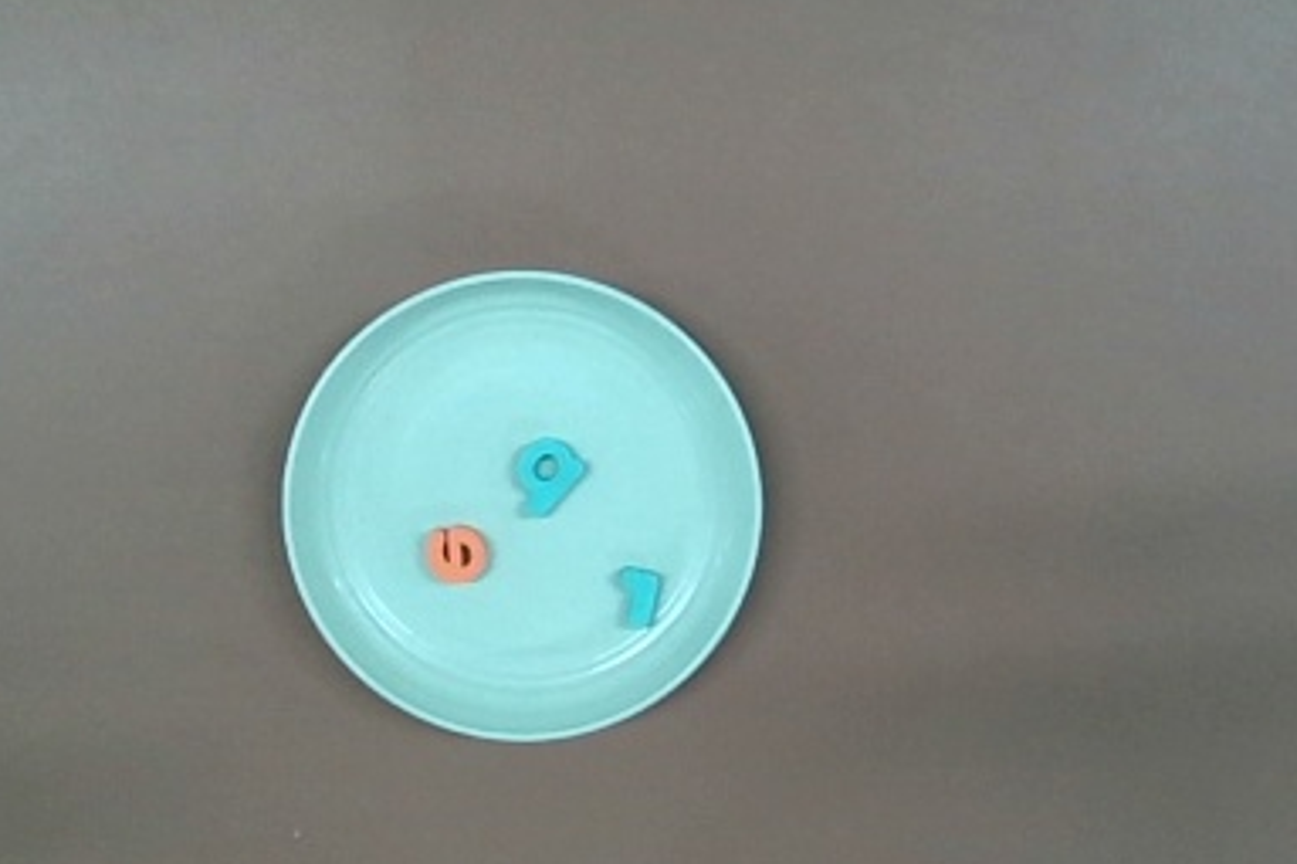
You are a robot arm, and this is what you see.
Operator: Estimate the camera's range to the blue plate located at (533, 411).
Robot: Close to 21.9 in.
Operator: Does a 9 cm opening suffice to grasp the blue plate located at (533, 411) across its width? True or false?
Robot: false
